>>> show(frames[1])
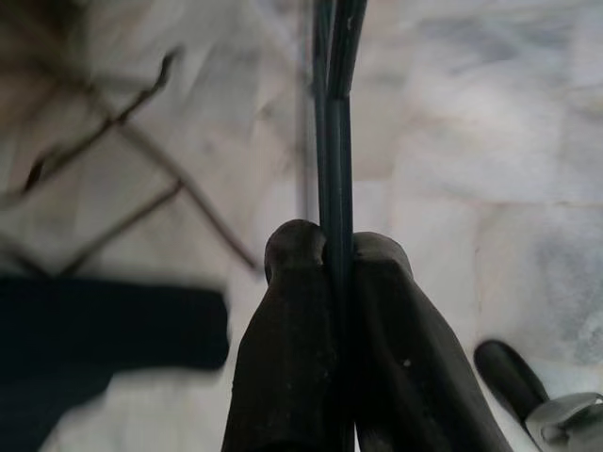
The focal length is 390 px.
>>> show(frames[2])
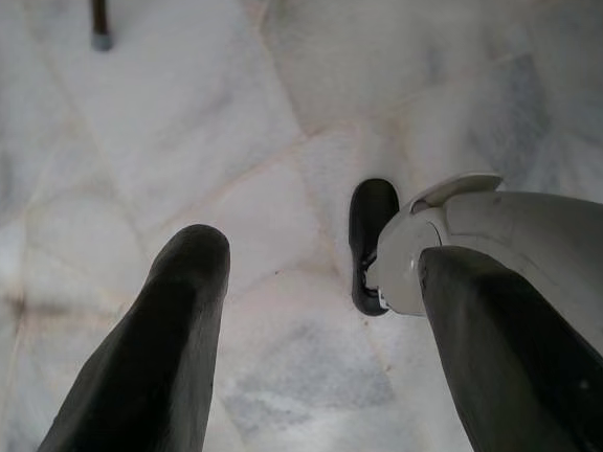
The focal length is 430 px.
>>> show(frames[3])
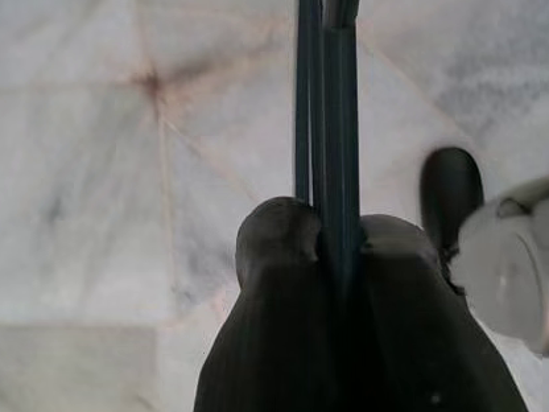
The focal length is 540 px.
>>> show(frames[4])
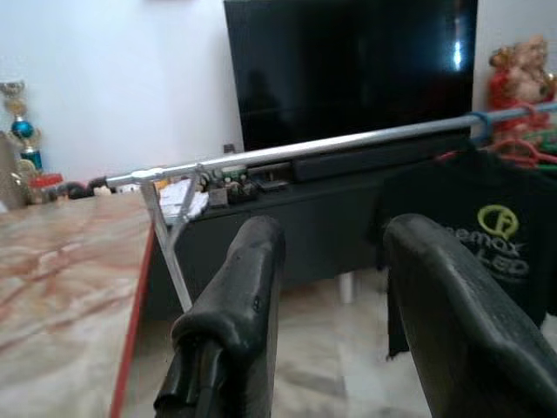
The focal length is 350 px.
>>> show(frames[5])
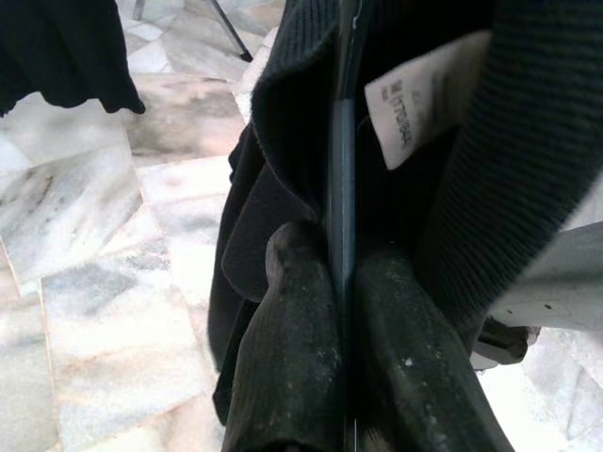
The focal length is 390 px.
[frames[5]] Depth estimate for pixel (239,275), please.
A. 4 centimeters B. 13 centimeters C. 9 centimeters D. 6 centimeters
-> B
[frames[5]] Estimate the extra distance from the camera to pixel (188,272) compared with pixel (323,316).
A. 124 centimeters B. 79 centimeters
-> B
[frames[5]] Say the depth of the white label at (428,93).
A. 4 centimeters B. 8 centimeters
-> B
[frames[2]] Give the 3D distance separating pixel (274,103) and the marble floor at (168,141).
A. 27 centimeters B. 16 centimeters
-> B
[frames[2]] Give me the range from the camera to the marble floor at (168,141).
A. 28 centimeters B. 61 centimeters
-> B
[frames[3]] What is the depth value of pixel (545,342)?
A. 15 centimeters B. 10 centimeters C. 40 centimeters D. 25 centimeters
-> D
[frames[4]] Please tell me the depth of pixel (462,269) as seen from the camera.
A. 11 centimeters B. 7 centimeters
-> B
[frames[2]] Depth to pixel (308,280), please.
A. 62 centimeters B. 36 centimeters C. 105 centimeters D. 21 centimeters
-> A
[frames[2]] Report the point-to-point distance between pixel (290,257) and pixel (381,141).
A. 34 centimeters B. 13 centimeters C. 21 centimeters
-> C
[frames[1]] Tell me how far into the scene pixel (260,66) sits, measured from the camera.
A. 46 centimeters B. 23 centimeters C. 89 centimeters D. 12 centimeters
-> C
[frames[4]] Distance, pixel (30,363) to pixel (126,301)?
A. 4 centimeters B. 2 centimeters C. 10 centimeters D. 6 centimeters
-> C
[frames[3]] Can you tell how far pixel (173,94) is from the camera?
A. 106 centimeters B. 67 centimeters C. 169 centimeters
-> B
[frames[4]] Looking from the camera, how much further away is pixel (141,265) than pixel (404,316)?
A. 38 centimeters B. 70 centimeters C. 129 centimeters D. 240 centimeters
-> A
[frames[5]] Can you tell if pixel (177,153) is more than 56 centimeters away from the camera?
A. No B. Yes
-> B
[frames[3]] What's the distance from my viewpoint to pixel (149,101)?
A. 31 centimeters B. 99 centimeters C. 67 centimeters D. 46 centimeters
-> C
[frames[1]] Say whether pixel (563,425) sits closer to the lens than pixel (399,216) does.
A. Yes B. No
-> A
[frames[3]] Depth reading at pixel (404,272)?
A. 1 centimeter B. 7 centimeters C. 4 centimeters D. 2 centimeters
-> B
